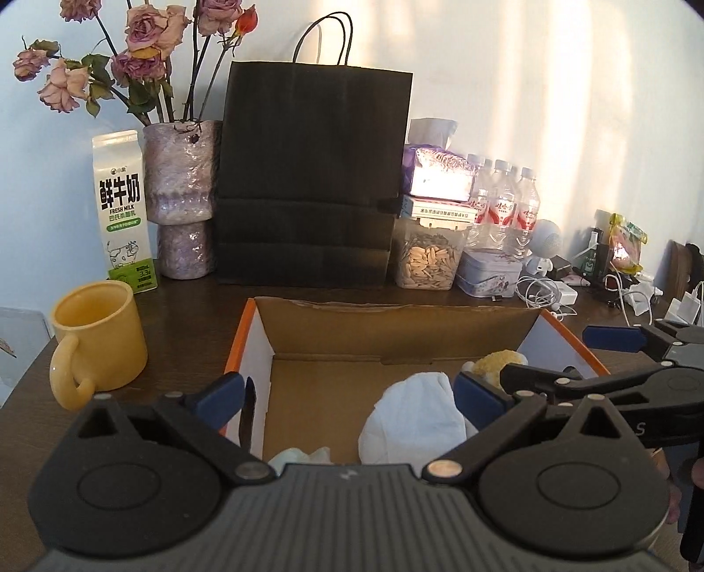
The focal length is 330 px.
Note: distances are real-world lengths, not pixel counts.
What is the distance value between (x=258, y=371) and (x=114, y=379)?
0.151m

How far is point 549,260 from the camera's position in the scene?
62.4 centimetres

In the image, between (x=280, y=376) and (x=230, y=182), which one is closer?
(x=280, y=376)

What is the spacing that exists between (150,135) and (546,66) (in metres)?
0.734

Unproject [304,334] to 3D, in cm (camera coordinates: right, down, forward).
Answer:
(-4.6, 3.9, 32.1)

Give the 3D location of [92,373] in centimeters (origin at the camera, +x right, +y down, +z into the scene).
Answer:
(-23.6, 7.2, 22.6)

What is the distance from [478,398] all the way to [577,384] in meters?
0.056

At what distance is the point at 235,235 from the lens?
0.448 meters

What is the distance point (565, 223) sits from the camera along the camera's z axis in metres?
0.640

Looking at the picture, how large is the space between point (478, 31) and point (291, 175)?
1.501 feet

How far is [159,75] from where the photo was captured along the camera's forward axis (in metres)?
0.283

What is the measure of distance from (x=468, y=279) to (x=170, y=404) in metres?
0.508

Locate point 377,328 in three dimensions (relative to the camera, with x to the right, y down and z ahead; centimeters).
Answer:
(2.6, 3.4, 32.7)

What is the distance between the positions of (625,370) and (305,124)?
1.923 feet

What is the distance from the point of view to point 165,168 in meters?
0.376

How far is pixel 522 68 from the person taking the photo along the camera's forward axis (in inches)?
18.52

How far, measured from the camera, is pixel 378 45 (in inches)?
17.24

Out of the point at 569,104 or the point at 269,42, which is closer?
the point at 269,42

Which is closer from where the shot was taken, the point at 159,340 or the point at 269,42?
the point at 159,340

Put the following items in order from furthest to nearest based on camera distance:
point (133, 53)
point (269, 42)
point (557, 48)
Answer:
point (557, 48) → point (269, 42) → point (133, 53)

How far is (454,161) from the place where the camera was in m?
0.418

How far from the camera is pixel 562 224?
0.641 m

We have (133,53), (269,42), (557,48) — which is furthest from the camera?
(557,48)
